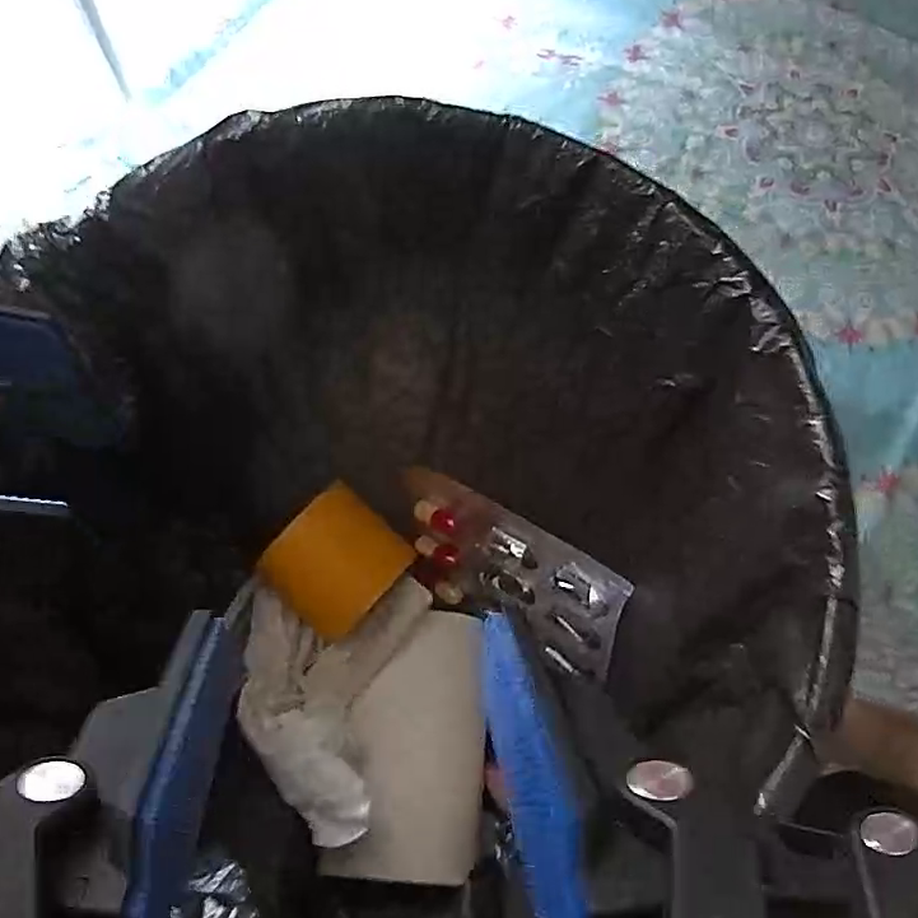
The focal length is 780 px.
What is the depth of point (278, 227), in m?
0.214
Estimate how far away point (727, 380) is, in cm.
15.5
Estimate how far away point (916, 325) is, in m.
0.277
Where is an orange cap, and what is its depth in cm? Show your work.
Location: (340, 557)
Edges: (291, 607), (377, 515)
Apparent size = √((377 − 291)² + (607 − 515)²) = 126 px
Physical size ≈ 4.5 cm
Depth = focal length × physical size ÷ apparent size = 780 × 4.5 ÷ 126 = 27.9 cm
